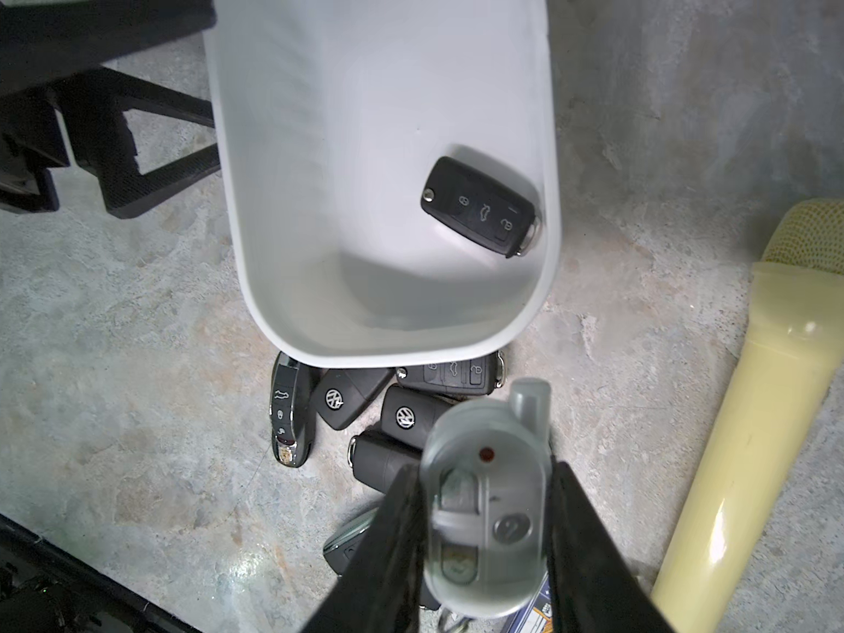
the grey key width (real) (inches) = 1.1
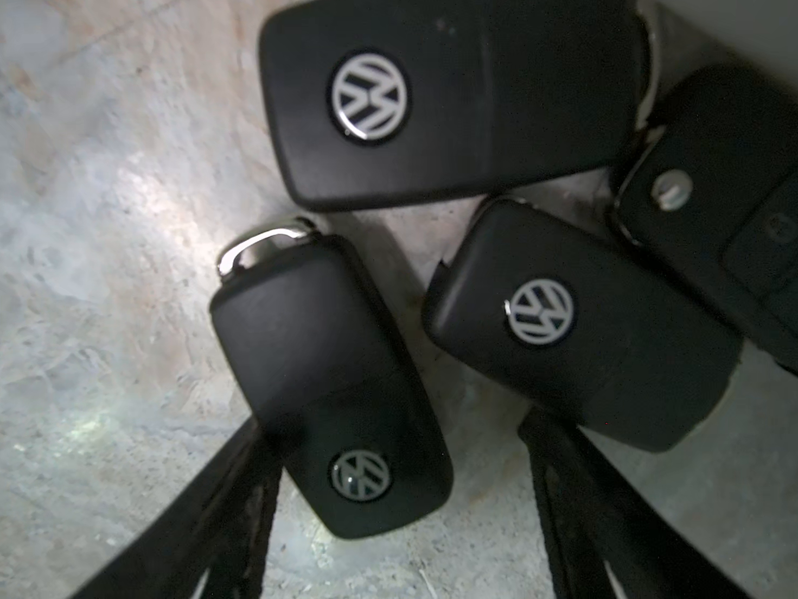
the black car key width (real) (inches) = 1.4
